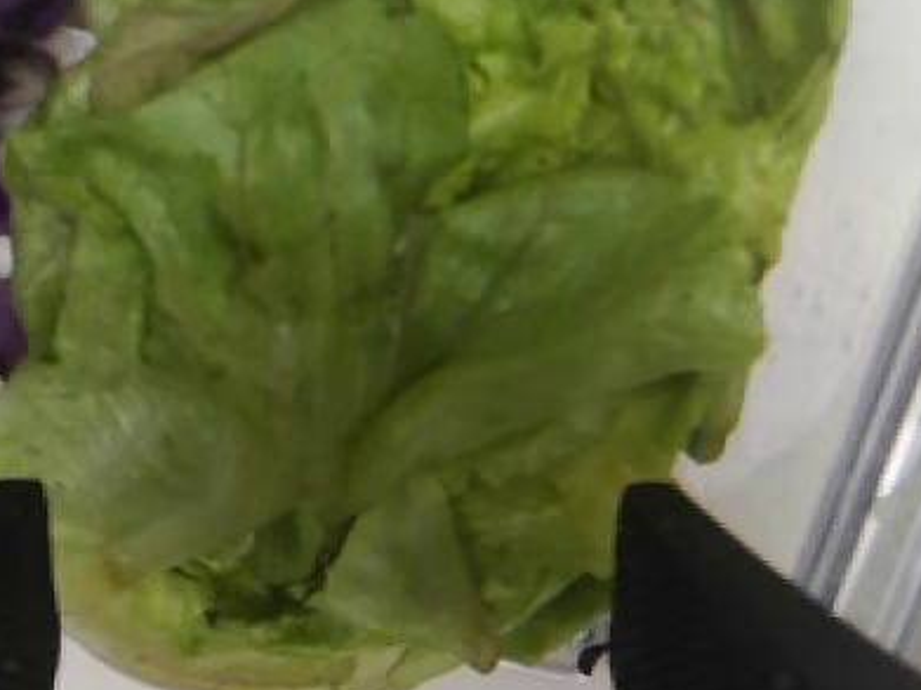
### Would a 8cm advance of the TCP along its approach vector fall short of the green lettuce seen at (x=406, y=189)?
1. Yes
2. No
2.

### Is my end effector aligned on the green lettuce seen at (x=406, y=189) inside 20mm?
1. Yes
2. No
2.

